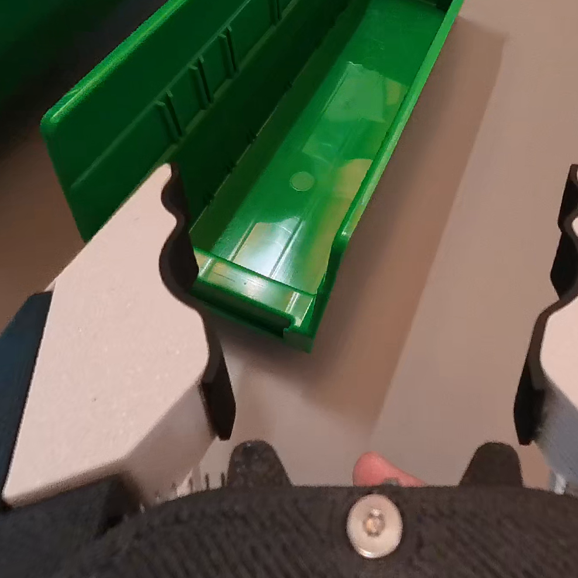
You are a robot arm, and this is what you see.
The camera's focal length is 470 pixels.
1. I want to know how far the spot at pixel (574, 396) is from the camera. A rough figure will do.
6 cm.
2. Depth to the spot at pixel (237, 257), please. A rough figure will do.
25 cm.
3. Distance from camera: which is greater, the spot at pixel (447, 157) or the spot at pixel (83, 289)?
The spot at pixel (447, 157).
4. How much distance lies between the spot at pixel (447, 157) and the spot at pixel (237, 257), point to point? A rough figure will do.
14 cm.
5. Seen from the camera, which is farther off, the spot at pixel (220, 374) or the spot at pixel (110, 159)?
The spot at pixel (110, 159).
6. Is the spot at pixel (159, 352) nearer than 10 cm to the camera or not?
Yes.
